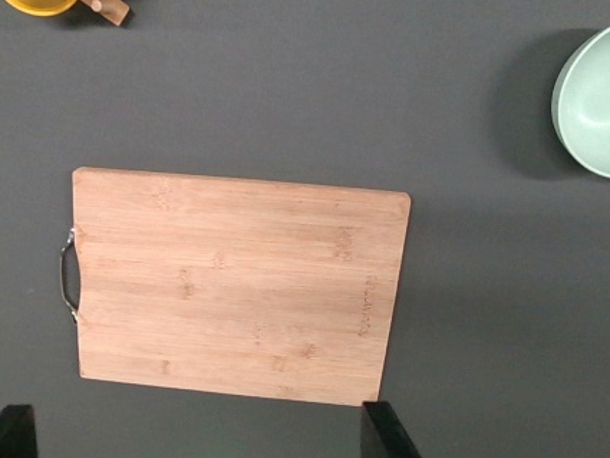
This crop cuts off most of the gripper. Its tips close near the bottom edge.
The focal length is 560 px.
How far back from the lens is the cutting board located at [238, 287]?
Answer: 57 cm
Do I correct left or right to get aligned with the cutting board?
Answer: right
